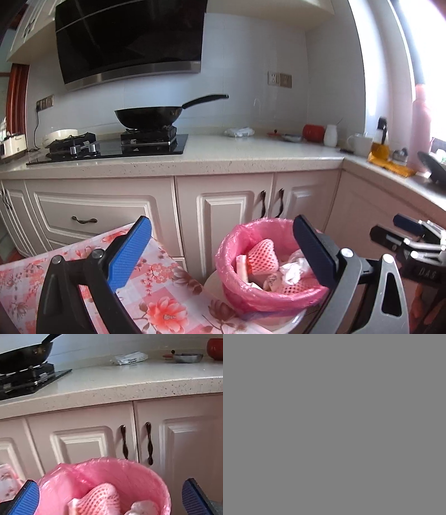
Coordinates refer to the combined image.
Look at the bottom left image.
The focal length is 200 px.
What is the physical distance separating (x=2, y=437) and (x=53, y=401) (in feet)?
0.770

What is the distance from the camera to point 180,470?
1.843 ft

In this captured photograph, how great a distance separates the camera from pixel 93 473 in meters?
0.411

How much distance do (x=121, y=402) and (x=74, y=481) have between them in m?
0.217

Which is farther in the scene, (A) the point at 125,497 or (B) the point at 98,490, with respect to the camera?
(A) the point at 125,497

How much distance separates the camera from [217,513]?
8.0 centimetres

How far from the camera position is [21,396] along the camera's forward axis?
53.4cm

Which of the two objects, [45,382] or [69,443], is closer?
[69,443]

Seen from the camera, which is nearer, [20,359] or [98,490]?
[98,490]

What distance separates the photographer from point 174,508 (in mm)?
625

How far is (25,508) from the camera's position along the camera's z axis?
0.312 ft

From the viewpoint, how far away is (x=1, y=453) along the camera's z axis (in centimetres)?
58.3

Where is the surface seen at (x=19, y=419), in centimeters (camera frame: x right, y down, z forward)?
(-25.9, -1.4, 52.4)

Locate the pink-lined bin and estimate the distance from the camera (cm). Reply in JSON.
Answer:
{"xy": [161, 497], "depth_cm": 30.0}

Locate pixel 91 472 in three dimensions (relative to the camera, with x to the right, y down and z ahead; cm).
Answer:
(-4.2, 10.0, 41.0)

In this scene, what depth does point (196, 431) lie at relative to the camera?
50.7 cm

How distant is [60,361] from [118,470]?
2.646ft
